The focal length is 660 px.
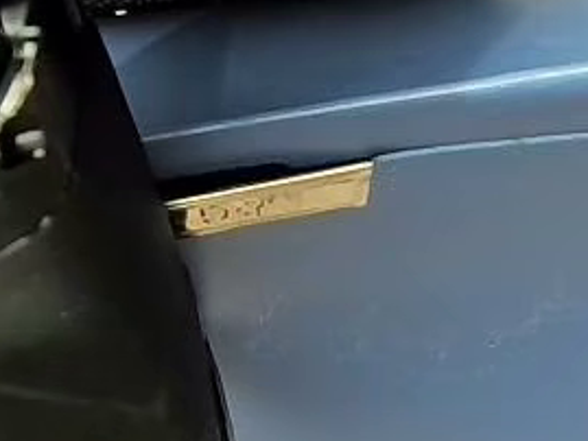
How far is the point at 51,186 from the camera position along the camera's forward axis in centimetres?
5.9

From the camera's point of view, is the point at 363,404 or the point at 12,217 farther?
the point at 363,404

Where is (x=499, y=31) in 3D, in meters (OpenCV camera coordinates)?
(0.026, -0.025, 0.089)

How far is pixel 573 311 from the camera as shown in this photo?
11.5cm

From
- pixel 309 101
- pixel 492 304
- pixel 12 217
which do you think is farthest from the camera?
pixel 492 304

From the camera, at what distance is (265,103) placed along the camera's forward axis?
8.1 centimetres

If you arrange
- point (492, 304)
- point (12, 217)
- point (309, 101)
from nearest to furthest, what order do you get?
point (12, 217) → point (309, 101) → point (492, 304)

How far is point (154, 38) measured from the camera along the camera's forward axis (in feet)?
0.279

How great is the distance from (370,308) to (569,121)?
0.041 meters

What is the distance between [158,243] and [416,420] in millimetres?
79

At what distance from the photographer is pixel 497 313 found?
0.115 meters

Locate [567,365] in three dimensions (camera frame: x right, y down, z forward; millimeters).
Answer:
(46, 25, 125)

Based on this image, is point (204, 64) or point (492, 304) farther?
point (492, 304)

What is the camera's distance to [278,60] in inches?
3.30

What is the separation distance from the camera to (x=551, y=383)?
12.8cm

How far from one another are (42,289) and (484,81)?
0.058 metres

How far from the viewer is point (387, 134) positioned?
0.280 ft

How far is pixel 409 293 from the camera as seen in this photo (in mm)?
109

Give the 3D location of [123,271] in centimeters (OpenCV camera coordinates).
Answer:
(-1.8, 0.6, 6.9)

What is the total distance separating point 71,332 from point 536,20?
0.070m

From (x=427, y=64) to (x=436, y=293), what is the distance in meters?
0.040

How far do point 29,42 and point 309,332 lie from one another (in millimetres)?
72
